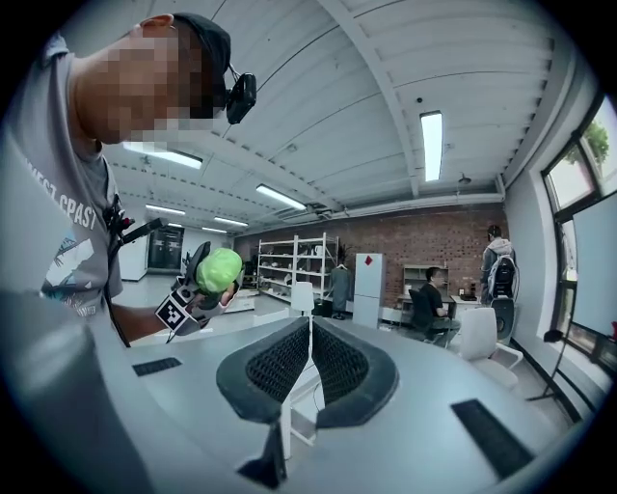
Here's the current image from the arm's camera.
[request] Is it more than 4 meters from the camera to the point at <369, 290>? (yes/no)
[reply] No.
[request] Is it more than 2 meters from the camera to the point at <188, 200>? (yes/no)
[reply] Yes.
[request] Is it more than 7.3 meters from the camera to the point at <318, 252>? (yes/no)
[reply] No.
